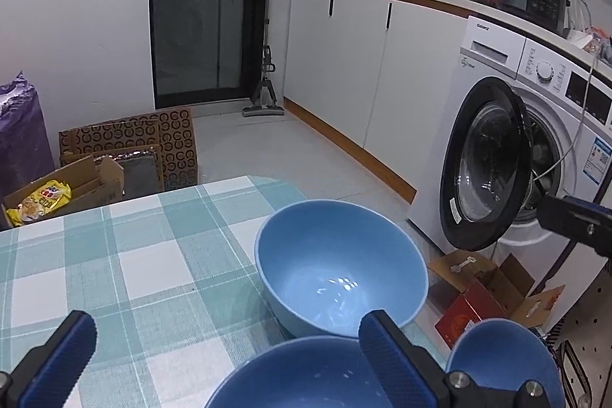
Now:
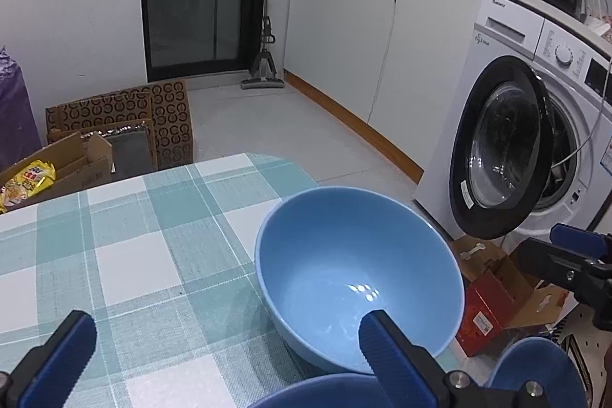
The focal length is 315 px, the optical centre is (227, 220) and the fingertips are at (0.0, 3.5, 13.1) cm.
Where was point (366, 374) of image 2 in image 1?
[345, 338]
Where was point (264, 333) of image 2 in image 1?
[262, 320]
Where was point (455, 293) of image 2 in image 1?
[420, 282]
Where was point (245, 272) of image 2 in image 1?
[246, 272]
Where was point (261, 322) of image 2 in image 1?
[261, 312]
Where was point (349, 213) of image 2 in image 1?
[332, 221]
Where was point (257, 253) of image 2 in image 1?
[257, 253]
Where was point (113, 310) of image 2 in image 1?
[135, 303]
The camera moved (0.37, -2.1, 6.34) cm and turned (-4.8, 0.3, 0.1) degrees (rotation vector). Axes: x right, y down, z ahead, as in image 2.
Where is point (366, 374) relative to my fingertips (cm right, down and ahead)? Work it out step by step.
In image 1: (345, 338)
Lens distortion: too large to triangulate
Depth ≈ 15.1 cm
Right of the camera ≈ 7.9 cm
Down from the camera ≈ 8.8 cm
From the fingertips = (right, down, depth) − fingertips = (7.9, 8.8, 15.1) − (0.0, 3.5, 13.1) = (7.9, 5.3, 2.0) cm
Between the fingers? no
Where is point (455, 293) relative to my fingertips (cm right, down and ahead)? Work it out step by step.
In image 1: (420, 282)
Lens distortion: too large to triangulate
Depth ≈ 19.1 cm
Right of the camera ≈ 17.5 cm
Down from the camera ≈ 5.6 cm
From the fingertips = (right, down, depth) − fingertips = (17.5, 5.6, 19.1) − (0.0, 3.5, 13.1) = (17.5, 2.1, 6.0) cm
Between the fingers? no
